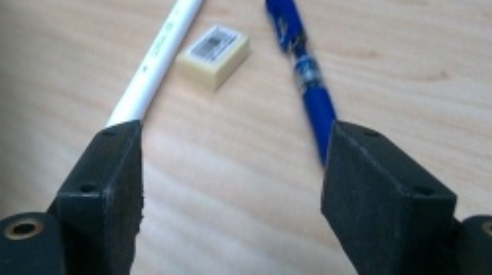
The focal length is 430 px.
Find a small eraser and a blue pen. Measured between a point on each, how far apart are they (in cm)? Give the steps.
Small eraser: at (209, 61), depth ≈ 19.8 cm
Blue pen: at (292, 38), depth ≈ 21.3 cm
Difference in the image plane ≈ 4.4 cm
Depth difference = 21.3 - 19.8 = 1.5 cm
Distance = √(difference in the image plane² + depth difference²) = √(4.4² + 1.5²) = 4.6 cm
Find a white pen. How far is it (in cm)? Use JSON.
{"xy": [132, 103], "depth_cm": 18.7}
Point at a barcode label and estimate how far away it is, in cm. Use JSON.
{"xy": [219, 36], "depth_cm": 21.0}
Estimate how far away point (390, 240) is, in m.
0.074
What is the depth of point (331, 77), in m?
0.205
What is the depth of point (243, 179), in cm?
17.0
